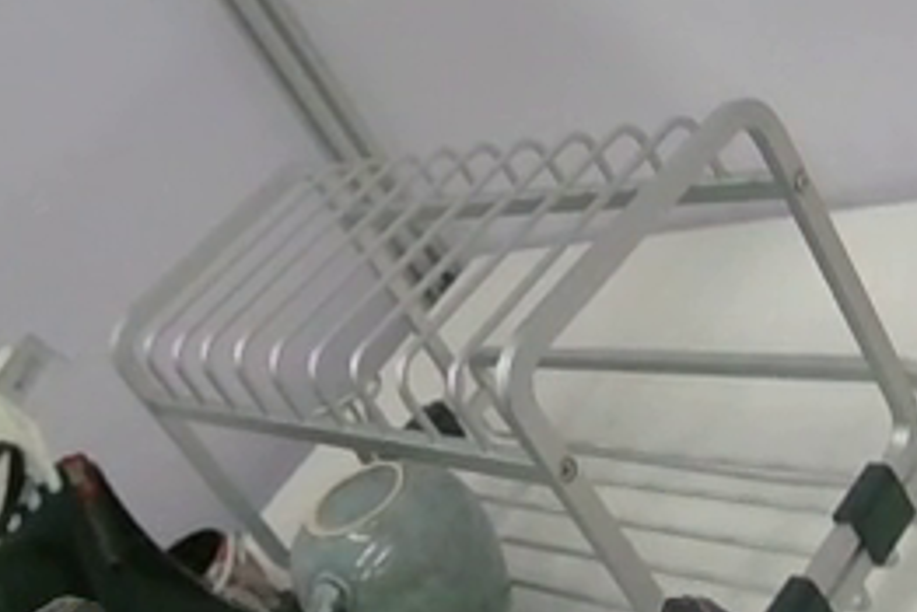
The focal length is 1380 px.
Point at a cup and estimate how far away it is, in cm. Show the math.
Pixel: (393, 557)
Edges: (300, 597), (506, 584)
Size in the image = √((506 - 300)² + (597 - 584)²) = 206 px
Physical size ≈ 9.9 cm
Depth = focal length × physical size / size in the image = 1380 × 9.9 / 206 = 66.3 cm
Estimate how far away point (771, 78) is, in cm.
82.5
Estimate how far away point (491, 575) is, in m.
0.641
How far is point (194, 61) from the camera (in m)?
1.010
